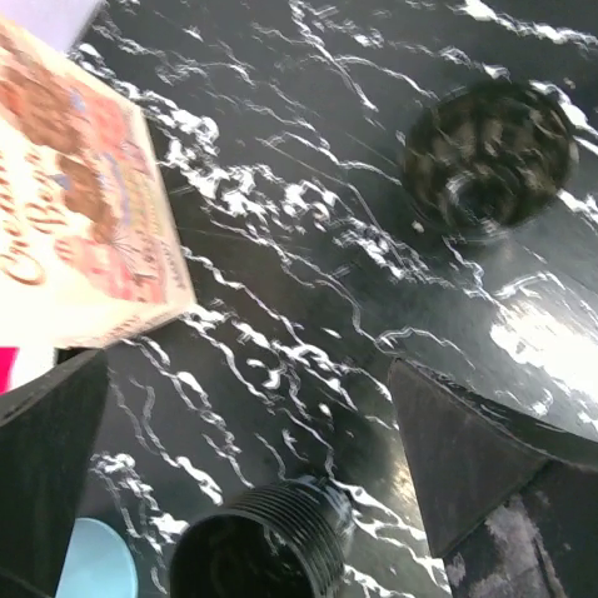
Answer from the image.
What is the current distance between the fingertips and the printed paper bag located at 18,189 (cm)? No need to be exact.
21
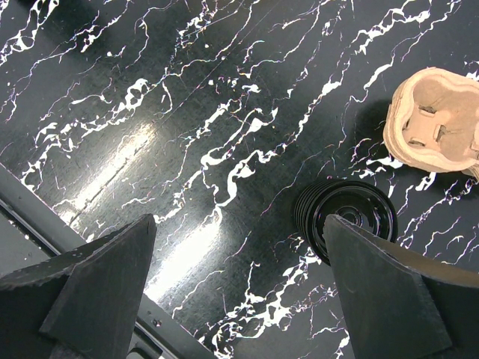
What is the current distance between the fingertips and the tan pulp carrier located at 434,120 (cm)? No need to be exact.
33
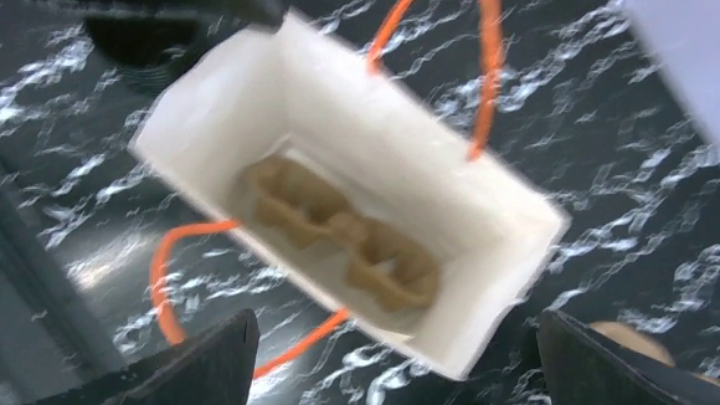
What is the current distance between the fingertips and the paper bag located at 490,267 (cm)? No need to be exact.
21
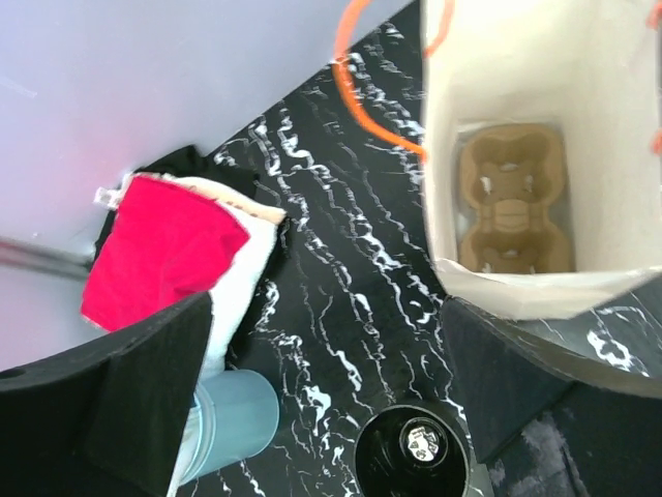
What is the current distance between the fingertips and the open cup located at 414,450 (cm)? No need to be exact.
29
